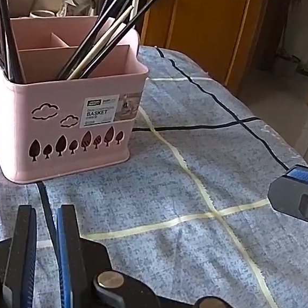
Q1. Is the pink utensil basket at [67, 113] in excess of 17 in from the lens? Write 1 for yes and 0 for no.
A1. 0

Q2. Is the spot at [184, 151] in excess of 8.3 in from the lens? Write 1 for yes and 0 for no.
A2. 1

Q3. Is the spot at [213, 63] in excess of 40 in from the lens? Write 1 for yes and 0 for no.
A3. 1

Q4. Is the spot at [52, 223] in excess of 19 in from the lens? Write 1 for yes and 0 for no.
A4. 0

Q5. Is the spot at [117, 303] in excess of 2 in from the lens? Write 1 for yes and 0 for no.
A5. 1

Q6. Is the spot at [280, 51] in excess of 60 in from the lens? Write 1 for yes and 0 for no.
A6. 1

